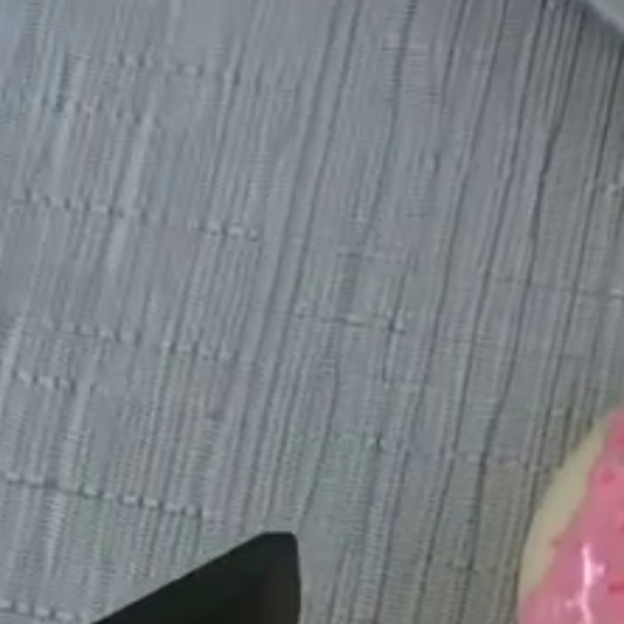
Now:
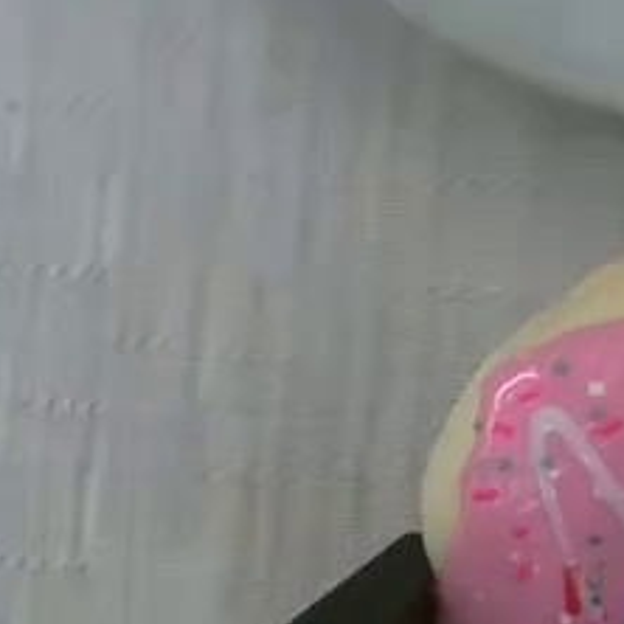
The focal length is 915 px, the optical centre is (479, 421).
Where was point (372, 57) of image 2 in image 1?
[543, 65]
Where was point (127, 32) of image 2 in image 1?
[318, 18]
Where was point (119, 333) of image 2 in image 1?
[270, 289]
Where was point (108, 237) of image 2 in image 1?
[273, 200]
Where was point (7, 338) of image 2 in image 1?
[161, 283]
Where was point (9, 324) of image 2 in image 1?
[165, 270]
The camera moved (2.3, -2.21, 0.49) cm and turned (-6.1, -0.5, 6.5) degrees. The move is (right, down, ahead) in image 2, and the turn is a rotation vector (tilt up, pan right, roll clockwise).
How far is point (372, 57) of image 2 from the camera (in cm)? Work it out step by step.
Match in image 1: (543, 65)
Lens distortion: small
With the camera's turn undone = (543, 65) rotated by (6.1, 0.5, -6.5) degrees = (506, -58)
Parallax in x = 506 − 372 = 134 px
Pixels from centre = 506 − 479 = 27 px
Depth = (focal length × move right − pixels from centre × move ahead) ÷ parallax = (915 × 2.3 − 27 × 0.49) ÷ 134 = (2104.5 − 13.23) ÷ 134 = 2091.27 ÷ 134 = 15.6 cm
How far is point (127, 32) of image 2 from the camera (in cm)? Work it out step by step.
Match in image 1: (318, 18)
Lens distortion: small
With the camera's turn undone = (318, 18) rotated by (6.1, 0.5, -6.5) degrees = (265, -81)
Parallax in x = 265 − 127 = 138 px
Pixels from centre = 265 − 479 = -214 px
Depth = (focal length × move right − pixels from centre × move ahead) ÷ parallax = (915 × 2.3 − (-214) × 0.49) ÷ 138 = (2104.5 − (-104.86)) ÷ 138 = 2209.36 ÷ 138 = 16.0 cm
